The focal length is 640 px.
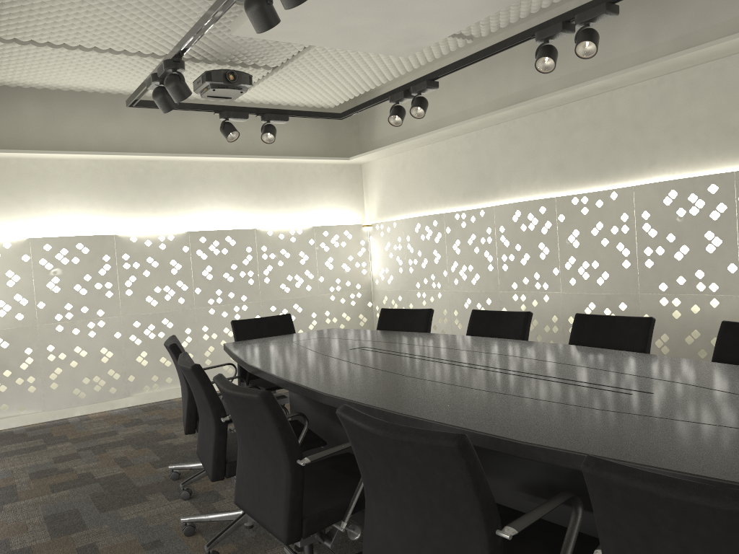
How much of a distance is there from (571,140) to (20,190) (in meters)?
4.04

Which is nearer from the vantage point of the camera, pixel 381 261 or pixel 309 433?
pixel 309 433

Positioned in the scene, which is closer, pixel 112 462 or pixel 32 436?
pixel 112 462

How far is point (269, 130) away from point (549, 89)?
6.34 feet

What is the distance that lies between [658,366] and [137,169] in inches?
174

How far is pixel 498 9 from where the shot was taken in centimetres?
283

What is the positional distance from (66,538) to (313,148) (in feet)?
14.0

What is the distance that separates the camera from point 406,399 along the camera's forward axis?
1.99 metres

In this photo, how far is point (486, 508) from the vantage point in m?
1.27

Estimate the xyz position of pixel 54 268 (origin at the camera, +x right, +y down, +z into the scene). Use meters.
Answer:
(-2.38, -0.06, 4.83)

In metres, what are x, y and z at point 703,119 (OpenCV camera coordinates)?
(1.84, -0.87, 3.52)

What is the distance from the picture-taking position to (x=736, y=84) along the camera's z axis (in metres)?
3.36

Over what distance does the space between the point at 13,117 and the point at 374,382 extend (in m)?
4.03

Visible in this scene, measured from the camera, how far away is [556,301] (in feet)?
14.5

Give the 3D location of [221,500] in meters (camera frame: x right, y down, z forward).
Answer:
(-0.70, 1.06, 3.03)

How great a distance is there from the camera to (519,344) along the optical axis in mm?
2911

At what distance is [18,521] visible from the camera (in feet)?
9.69

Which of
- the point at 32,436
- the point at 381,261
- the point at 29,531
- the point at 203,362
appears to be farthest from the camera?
the point at 381,261

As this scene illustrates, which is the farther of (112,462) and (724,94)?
(112,462)

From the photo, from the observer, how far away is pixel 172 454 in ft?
12.6

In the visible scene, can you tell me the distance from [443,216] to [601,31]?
1.89m

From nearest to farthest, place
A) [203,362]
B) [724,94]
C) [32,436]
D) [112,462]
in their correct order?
1. [724,94]
2. [112,462]
3. [32,436]
4. [203,362]

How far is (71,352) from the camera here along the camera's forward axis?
490 cm
